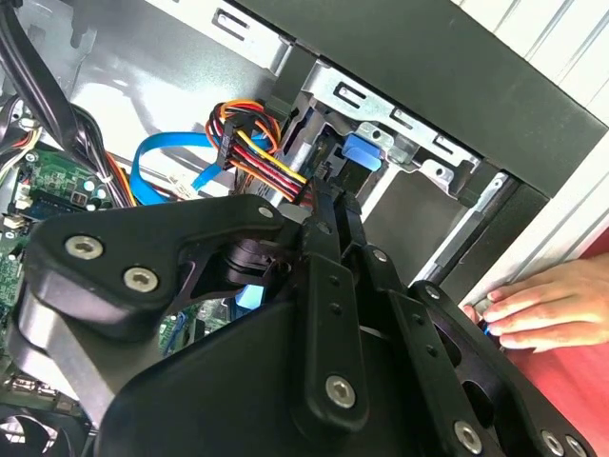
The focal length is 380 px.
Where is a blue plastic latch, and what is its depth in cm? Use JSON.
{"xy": [358, 149], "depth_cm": 15.6}
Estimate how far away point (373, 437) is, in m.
0.068
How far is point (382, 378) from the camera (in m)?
0.082
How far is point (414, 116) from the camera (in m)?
0.145
